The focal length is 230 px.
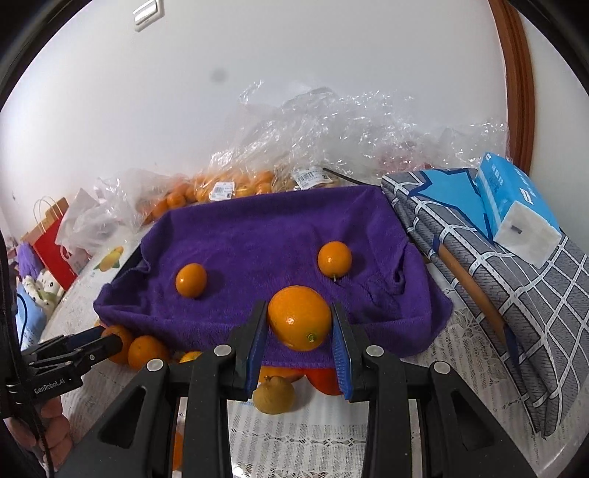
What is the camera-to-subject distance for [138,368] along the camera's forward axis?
137 millimetres

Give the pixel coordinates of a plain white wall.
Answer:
(294, 55)

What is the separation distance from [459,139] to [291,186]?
359 mm

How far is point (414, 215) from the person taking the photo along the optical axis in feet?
0.72

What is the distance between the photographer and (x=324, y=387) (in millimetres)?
138

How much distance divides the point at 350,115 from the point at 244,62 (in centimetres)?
23.7

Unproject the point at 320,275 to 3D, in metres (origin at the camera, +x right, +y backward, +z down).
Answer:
(0.020, -0.208, 0.023)

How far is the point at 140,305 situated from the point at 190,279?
85 mm

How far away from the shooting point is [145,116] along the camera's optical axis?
38.5 centimetres

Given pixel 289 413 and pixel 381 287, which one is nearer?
pixel 289 413

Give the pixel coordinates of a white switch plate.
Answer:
[147,11]

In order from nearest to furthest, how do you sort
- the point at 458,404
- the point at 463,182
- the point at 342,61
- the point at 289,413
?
1. the point at 458,404
2. the point at 289,413
3. the point at 463,182
4. the point at 342,61

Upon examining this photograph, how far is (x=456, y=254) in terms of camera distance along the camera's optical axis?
160mm

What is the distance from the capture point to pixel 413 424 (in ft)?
0.33

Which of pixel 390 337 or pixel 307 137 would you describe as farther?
pixel 307 137

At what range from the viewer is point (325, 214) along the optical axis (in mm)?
290

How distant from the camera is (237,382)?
0.07 m

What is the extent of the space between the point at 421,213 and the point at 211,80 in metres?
0.46

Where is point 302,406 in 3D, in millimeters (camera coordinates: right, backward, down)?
(3, -129, 107)
